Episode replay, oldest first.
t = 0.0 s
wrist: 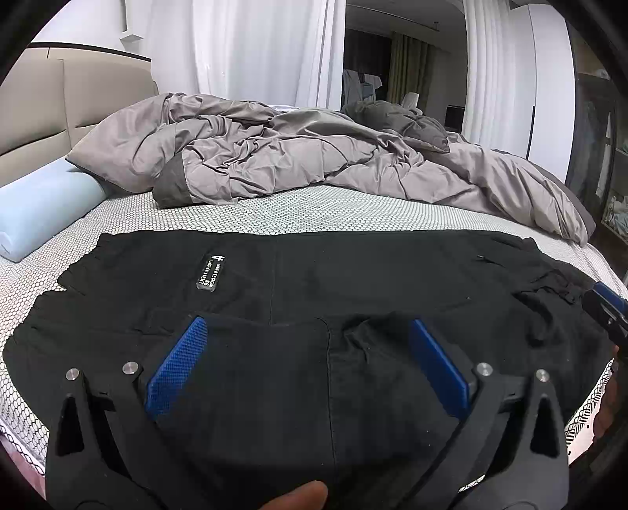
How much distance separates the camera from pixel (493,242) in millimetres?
518 millimeters
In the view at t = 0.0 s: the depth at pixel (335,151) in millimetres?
788 millimeters
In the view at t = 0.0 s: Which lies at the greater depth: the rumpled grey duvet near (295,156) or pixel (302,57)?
pixel (302,57)
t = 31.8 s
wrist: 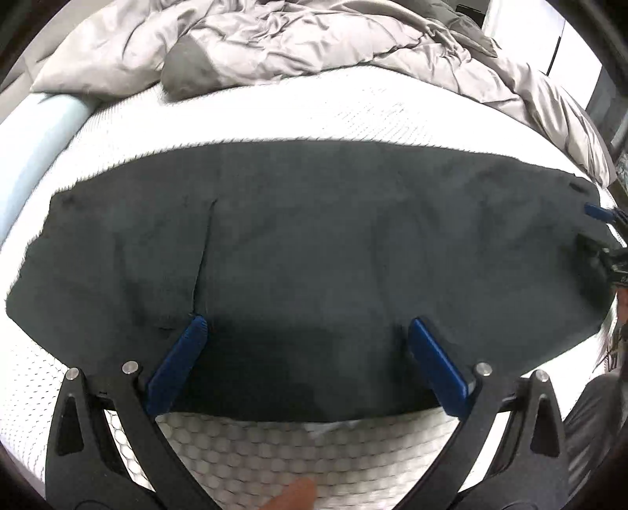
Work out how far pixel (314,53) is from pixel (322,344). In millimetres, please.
590 millimeters
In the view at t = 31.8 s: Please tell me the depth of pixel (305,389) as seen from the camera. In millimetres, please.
109 millimeters
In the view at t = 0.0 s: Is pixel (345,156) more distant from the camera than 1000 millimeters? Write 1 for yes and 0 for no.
0
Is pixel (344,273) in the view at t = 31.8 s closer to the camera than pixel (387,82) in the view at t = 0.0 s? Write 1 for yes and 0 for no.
1
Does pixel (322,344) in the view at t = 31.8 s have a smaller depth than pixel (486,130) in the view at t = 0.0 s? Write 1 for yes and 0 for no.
1
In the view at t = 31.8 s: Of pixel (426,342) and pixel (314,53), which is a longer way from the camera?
pixel (314,53)
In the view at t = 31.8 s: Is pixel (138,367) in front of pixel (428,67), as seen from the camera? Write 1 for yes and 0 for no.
1
